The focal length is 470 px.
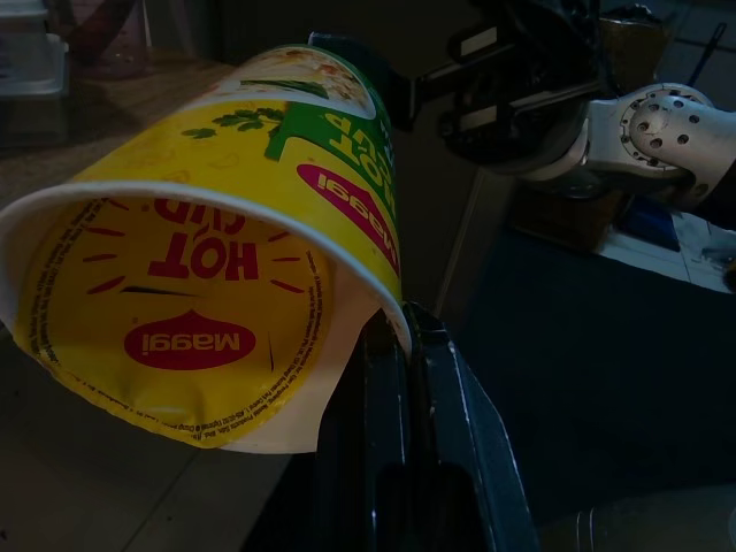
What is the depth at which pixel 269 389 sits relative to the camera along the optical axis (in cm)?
12.8

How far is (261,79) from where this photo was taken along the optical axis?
0.117m

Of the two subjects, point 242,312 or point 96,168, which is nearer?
point 96,168

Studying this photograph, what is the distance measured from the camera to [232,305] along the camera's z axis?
134 mm

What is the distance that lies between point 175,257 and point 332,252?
71 mm

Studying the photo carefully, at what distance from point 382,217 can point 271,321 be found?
0.056 meters

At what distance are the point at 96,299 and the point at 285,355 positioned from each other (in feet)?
0.163

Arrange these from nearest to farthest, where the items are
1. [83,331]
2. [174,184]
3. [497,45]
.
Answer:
[174,184], [83,331], [497,45]

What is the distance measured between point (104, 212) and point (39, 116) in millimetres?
362

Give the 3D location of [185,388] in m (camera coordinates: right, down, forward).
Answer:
(-0.050, 0.030, 0.123)

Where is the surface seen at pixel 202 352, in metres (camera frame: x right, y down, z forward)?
(-0.047, 0.021, 0.128)

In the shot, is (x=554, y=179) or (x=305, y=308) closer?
(x=305, y=308)

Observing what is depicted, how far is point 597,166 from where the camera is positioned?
27.4cm

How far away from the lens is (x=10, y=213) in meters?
0.074

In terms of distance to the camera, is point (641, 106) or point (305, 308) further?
point (641, 106)

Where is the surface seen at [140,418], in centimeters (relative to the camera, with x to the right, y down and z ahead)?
(-5.7, 3.5, 11.5)

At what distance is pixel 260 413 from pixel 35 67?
381 mm

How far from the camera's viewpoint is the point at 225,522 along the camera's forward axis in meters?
0.884

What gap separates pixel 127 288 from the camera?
0.379 feet

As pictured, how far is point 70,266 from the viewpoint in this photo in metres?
0.098

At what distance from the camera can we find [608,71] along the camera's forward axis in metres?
0.196

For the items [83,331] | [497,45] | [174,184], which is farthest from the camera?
[497,45]

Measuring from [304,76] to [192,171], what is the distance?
0.065 meters
